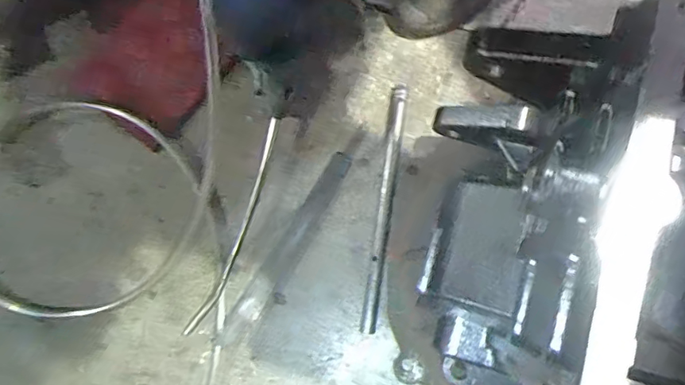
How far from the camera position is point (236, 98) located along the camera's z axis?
0.615 metres

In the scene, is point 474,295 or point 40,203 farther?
point 40,203

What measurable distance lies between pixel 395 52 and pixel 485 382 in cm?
41.9

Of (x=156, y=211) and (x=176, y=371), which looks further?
(x=156, y=211)

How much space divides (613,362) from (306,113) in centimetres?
50.2

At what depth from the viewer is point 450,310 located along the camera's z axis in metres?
0.303

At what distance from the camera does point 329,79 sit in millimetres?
641

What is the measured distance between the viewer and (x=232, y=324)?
0.575 meters

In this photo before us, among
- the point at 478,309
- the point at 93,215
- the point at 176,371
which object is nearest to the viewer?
the point at 478,309

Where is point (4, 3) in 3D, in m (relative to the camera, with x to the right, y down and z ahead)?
(-0.435, -0.243, 0.661)

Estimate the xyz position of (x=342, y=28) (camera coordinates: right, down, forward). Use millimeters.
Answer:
(0, -206, 644)

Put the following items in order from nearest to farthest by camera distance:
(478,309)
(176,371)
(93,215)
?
(478,309) → (176,371) → (93,215)

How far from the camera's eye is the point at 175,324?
1.915 ft

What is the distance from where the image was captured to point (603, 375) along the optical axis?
0.168 m

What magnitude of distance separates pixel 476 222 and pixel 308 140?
351 mm

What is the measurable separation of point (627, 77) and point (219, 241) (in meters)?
0.491

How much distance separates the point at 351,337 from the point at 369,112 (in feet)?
0.872

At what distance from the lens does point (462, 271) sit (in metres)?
0.303

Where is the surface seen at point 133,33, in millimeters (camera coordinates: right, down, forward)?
(-273, -208, 669)

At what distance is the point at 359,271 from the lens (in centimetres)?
58.0

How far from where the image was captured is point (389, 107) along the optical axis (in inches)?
24.52

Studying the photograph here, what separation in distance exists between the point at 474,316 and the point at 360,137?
0.356 metres
